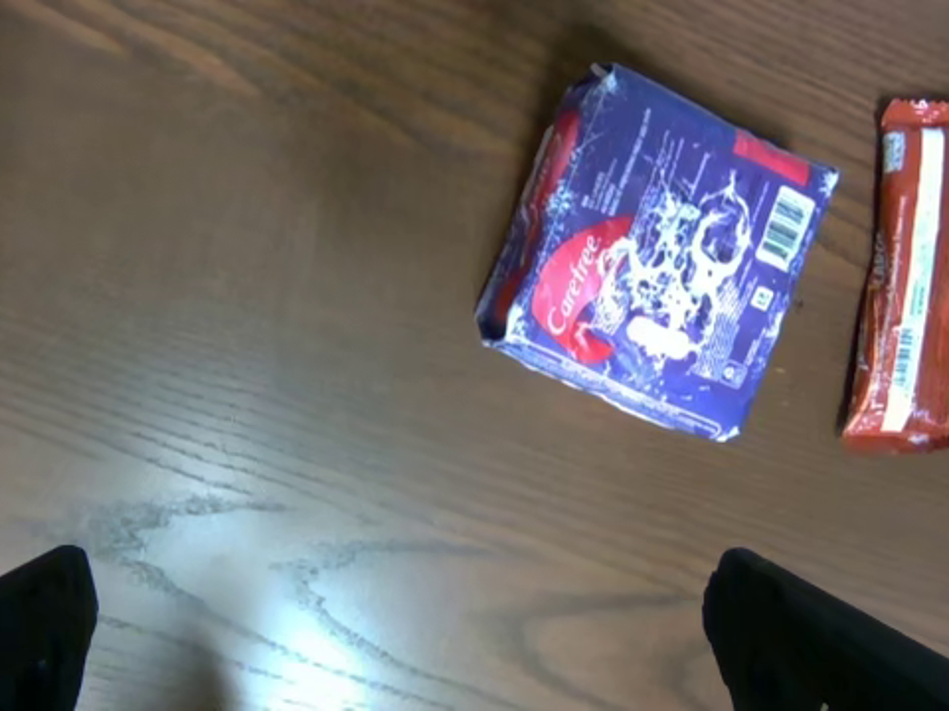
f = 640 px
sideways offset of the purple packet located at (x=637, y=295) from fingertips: 9.7 centimeters to the right
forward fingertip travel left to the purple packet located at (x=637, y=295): 17.5 centimeters
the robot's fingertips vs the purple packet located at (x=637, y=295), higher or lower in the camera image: lower
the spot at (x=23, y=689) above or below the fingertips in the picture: below
